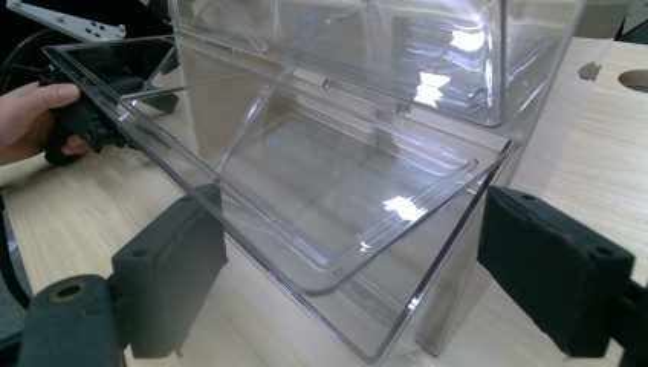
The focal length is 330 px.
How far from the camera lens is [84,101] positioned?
1.044 feet

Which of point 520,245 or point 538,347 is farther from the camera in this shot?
point 538,347

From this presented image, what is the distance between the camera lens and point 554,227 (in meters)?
0.073

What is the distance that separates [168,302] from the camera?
0.069 metres

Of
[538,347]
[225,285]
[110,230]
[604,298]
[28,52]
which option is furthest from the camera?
[28,52]

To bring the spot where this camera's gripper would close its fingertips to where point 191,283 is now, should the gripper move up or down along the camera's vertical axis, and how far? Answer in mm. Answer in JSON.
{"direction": "down", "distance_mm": 17}

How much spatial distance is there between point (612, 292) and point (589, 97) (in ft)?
1.148

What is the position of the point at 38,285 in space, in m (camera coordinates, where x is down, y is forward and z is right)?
(0.081, 0.261, -0.225)

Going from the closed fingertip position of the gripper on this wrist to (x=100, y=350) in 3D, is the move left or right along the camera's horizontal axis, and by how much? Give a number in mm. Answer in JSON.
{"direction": "left", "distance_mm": 42}

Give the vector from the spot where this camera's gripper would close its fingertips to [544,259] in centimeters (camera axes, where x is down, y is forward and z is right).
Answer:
(1.0, -3.9, 4.1)

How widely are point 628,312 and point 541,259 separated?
0.054 feet

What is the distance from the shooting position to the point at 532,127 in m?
0.109

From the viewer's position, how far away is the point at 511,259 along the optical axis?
3.30 inches

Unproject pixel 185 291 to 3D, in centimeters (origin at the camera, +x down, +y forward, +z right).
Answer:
(2.5, 7.6, -3.2)

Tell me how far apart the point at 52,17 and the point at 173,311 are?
34.5 cm

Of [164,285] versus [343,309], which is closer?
[164,285]

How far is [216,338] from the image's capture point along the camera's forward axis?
0.208m

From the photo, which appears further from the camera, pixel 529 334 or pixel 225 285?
pixel 225 285

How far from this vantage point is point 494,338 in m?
0.185

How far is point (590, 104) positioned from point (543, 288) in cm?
33.4

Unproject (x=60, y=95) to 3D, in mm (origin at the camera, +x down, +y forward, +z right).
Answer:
(-80, 299, -239)

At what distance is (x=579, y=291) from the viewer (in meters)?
0.066

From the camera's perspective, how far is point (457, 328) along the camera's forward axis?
0.625 ft

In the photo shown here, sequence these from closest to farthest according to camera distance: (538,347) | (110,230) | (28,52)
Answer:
(538,347) → (110,230) → (28,52)

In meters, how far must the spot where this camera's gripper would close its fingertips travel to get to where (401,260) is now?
0.133

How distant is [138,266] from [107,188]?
33.2 centimetres

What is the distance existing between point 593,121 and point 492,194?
0.972 ft
